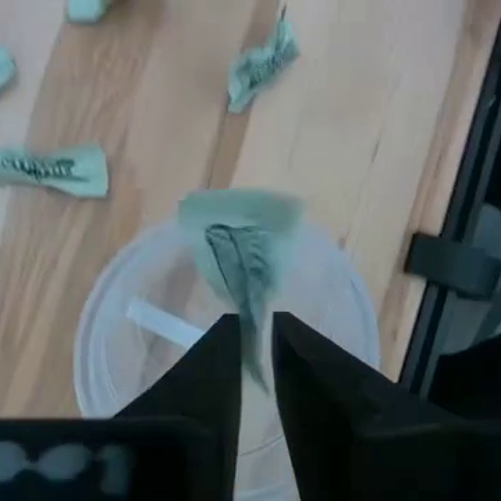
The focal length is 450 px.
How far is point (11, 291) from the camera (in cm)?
22.2
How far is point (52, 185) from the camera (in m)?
0.22
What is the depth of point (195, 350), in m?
0.08
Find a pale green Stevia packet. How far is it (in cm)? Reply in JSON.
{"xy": [255, 68], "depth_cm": 24.2}
